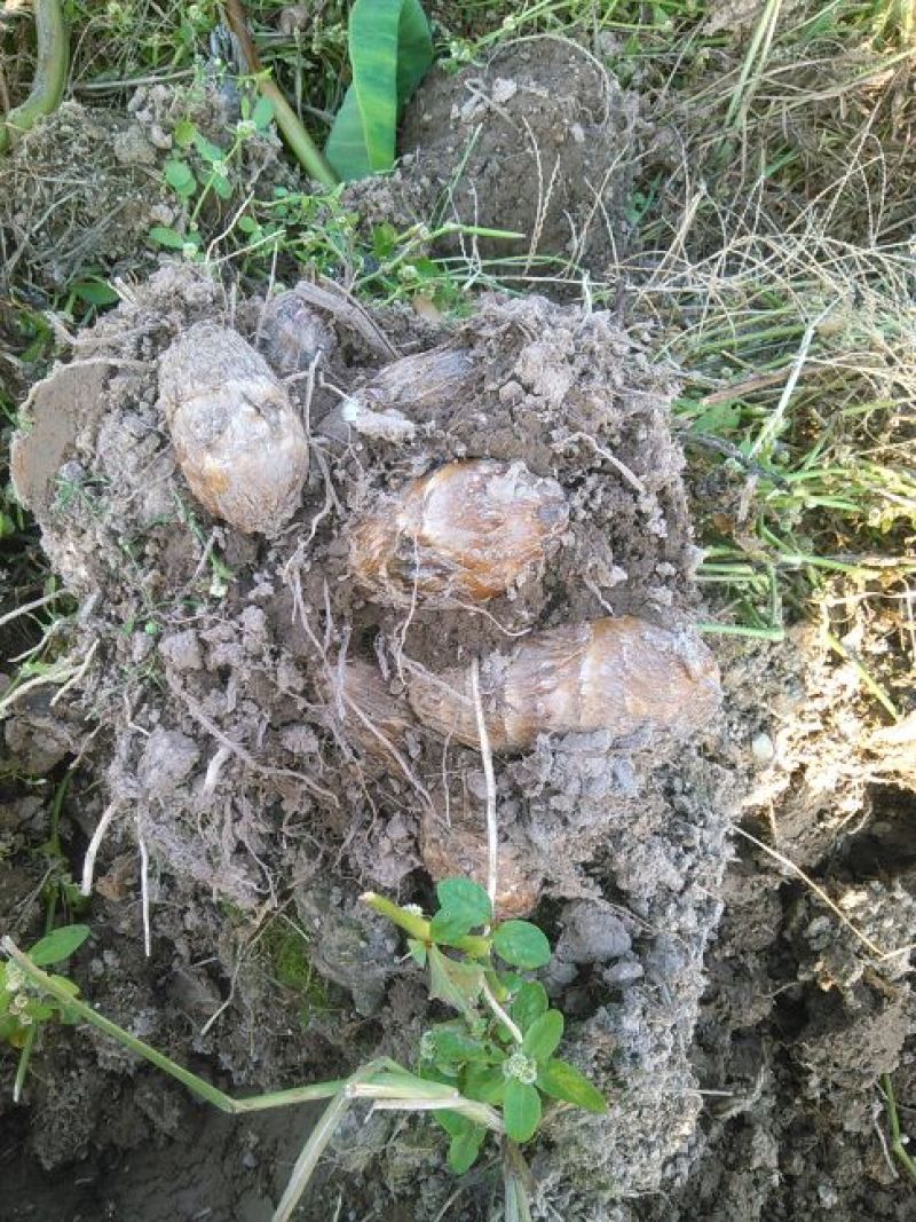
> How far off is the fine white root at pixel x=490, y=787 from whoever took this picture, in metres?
Approx. 0.517 metres
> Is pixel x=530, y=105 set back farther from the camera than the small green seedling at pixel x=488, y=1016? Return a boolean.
True
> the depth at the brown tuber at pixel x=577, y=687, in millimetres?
Approx. 515 millimetres
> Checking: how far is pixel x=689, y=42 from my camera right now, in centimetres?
Approx. 67.4 centimetres
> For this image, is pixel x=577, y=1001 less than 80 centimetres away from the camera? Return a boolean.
True
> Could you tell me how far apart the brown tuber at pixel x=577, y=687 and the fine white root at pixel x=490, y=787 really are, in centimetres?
Approx. 4.7 centimetres
